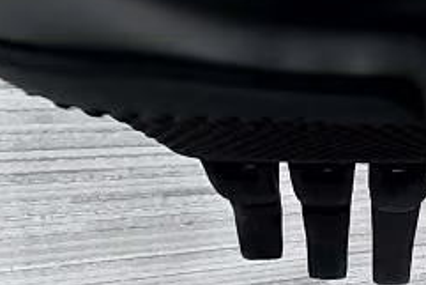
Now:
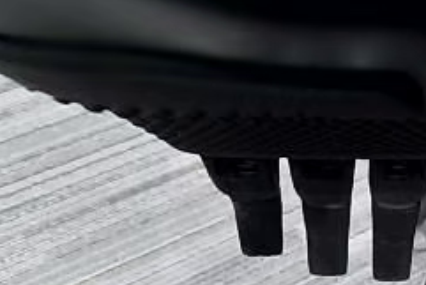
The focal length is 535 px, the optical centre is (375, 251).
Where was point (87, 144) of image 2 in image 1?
hidden
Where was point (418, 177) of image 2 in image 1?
on the gripper
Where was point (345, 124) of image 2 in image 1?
on the gripper
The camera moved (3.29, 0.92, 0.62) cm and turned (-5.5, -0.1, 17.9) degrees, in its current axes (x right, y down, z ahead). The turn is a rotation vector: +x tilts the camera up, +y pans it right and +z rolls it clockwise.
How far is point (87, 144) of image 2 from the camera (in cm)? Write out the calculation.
Same point in image 1: hidden, so can't triangulate
Estimated depth ~ 57.8 cm
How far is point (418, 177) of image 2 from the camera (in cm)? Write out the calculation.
Same point in image 1: it moves with the camera, so can't triangulate
Estimated depth ~ 11.5 cm
